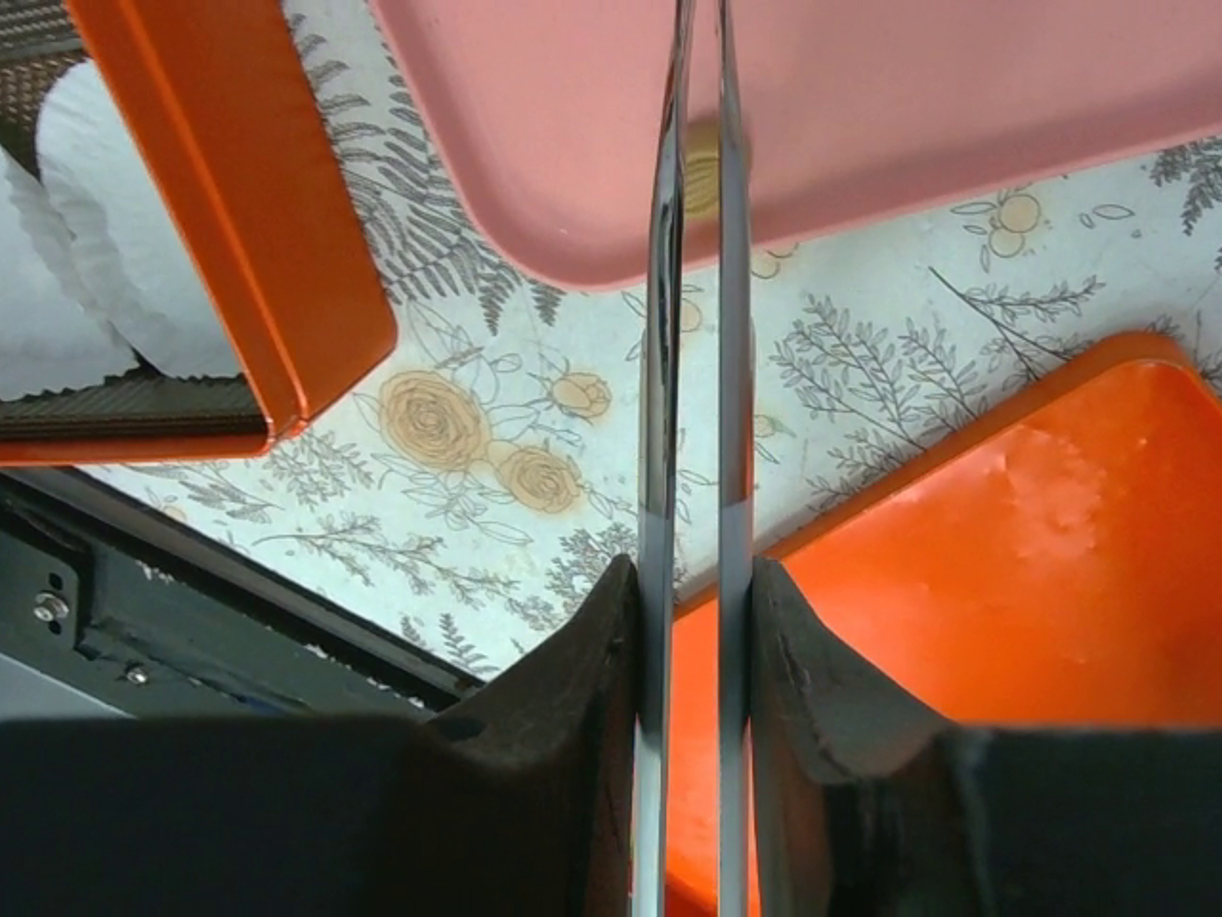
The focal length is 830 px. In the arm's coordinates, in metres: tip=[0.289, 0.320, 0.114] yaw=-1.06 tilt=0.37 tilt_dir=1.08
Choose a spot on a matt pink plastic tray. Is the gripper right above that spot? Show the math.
Matt pink plastic tray: at (925, 104)
Going straight down, the gripper lands at: (778, 334)
Offset right in the image ~ 0.033 m
Offset up in the image ~ 0.063 m
Image right, in the arm's axes = (cos(yaw), sin(yaw)) = (cos(-1.06), sin(-1.06)) = (0.489, -0.872)
Image up, in the arm's axes = (-sin(yaw), cos(yaw)) = (0.872, 0.489)
Move = offset right * image right + offset up * image up = 0.033 * (0.489, -0.872) + 0.063 * (0.872, 0.489) = (0.071, 0.002) m
New position = tip + move = (0.289, 0.320) + (0.071, 0.002) = (0.360, 0.322) m
Distance to move = sqrt(0.071**2 + 0.002**2) = 0.071 m
Lined up (within 0.02 m)? 0.071 >= 0.02, so no
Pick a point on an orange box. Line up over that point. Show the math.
Orange box: at (199, 65)
Going straight down, the gripper lands at: (778, 334)
Offset right in the image ~ -0.130 m
Offset up in the image ~ 0.073 m
Image right, in the arm's axes = (cos(yaw), sin(yaw)) = (cos(-1.06), sin(-1.06)) = (0.489, -0.872)
Image up, in the arm's axes = (-sin(yaw), cos(yaw)) = (0.872, 0.489)
Move = offset right * image right + offset up * image up = -0.130 * (0.489, -0.872) + 0.073 * (0.872, 0.489) = (0.000, 0.149) m
New position = tip + move = (0.289, 0.320) + (0.000, 0.149) = (0.289, 0.469) m
Distance to move = sqrt(0.000**2 + 0.149**2) = 0.149 m
Already lined up (within 0.02 m)? 0.149 >= 0.02, so no
